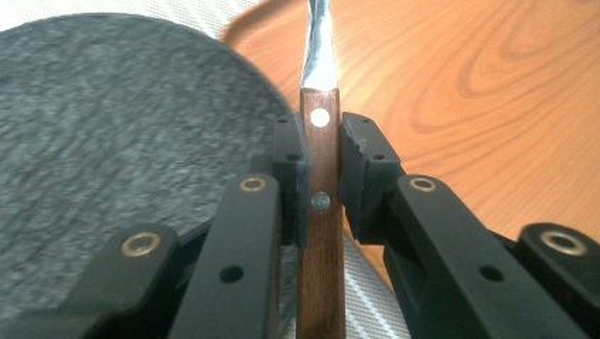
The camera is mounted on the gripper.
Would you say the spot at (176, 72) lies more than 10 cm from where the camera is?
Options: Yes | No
Yes
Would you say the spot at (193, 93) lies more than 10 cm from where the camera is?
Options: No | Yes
Yes
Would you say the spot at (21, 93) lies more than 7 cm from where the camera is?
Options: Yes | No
Yes
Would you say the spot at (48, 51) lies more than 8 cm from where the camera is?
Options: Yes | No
Yes
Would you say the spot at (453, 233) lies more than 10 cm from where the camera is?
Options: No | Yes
No
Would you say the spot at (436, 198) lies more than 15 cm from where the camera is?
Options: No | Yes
No
